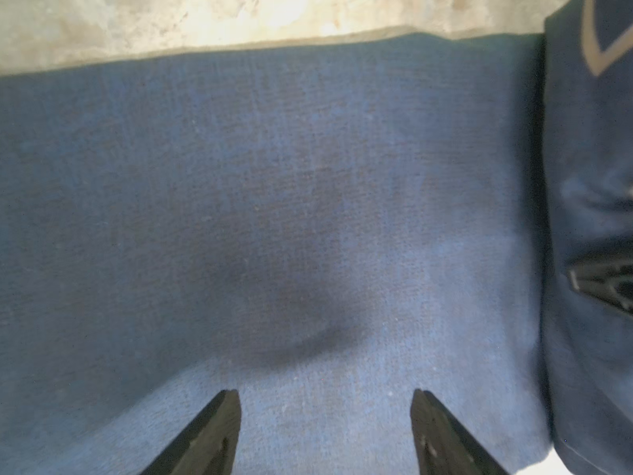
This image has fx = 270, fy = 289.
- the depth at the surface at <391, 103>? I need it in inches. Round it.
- 5 inches from the camera.
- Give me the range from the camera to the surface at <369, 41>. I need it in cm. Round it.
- It's roughly 12 centimetres from the lens.
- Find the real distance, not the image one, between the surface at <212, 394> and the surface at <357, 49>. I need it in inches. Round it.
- It comes to 6 inches.
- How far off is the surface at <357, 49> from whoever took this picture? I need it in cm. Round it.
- I'd say 12 centimetres.
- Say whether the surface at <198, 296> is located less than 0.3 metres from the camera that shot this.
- yes
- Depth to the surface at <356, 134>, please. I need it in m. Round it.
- About 0.12 metres.
